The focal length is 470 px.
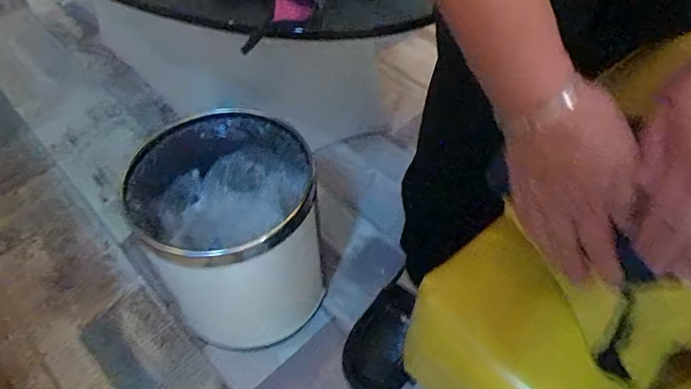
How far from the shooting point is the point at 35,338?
0.67 m

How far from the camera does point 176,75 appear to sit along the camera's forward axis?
2.500ft

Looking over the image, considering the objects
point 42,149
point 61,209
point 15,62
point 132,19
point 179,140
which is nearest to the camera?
point 179,140

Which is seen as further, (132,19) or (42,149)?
(42,149)

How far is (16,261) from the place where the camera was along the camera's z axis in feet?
2.47

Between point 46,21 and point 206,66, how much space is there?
2.294 feet

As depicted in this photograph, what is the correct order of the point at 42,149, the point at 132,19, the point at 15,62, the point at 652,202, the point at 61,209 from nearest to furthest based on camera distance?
the point at 652,202, the point at 132,19, the point at 61,209, the point at 42,149, the point at 15,62

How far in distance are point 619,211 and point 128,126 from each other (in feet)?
3.02

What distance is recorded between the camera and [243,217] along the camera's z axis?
572 millimetres

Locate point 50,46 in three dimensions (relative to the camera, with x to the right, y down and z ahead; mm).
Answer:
(-745, -375, 1189)

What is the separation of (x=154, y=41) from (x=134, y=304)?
0.41 meters

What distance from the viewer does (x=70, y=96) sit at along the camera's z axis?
102.9 cm

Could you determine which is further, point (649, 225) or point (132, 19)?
point (132, 19)

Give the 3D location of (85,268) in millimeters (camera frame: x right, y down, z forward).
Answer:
(-428, 122, 774)

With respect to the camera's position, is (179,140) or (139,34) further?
(139,34)

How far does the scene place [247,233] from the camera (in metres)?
0.57

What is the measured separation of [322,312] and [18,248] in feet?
1.66

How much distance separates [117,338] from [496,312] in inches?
21.65

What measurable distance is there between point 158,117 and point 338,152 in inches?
15.65

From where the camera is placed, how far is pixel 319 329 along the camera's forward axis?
71.5cm

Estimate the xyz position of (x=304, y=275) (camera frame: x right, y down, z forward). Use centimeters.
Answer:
(-6.5, 12.9, 74.9)

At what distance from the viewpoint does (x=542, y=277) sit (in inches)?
17.30

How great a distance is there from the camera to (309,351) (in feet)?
2.28
